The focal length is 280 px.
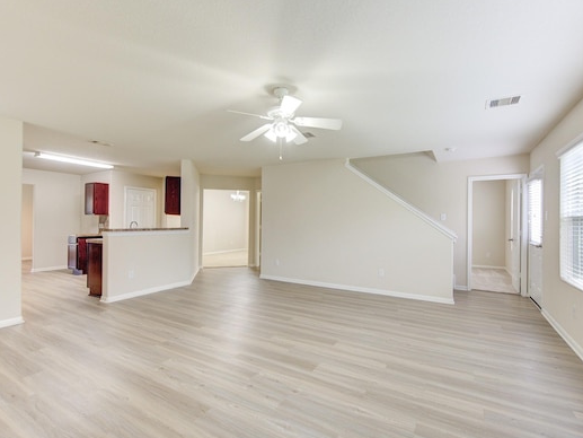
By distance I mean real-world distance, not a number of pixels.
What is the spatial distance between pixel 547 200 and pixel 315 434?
13.1 feet

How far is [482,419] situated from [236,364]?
183cm

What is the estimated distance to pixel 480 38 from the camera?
5.52ft

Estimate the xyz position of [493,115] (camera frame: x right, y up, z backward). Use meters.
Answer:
(2.21, 1.13, -2.93)

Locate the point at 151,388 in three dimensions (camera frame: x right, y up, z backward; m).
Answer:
(-1.01, -1.24, -2.10)

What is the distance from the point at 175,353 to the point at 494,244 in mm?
8120

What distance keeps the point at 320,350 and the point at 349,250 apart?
2.68 m

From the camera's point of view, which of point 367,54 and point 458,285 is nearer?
point 367,54

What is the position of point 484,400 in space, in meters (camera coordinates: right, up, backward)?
(1.35, -1.26, -1.90)

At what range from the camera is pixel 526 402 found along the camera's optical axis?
1.87 metres

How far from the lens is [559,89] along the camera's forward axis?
2309 mm

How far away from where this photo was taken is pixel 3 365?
2.49m

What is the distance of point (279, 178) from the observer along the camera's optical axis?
5.97 metres

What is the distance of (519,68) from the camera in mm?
1993

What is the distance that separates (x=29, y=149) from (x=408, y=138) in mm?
6229

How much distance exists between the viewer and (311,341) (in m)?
2.90

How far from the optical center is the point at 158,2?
1.52 m

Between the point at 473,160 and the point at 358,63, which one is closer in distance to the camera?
the point at 358,63

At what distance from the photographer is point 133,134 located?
3978mm

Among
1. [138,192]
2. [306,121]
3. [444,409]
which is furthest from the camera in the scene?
[138,192]

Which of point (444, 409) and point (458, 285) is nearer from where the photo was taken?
point (444, 409)

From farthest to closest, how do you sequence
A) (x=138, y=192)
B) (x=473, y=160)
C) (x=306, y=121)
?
(x=138, y=192)
(x=473, y=160)
(x=306, y=121)

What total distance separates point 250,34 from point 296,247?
14.4 ft
